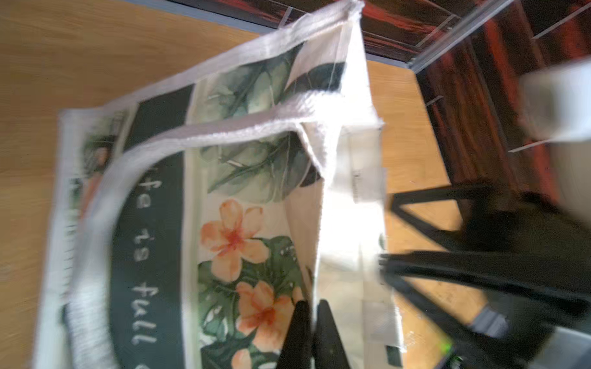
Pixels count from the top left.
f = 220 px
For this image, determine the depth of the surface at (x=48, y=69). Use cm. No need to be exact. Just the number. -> 27
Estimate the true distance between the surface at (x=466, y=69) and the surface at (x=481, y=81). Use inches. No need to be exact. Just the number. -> 2
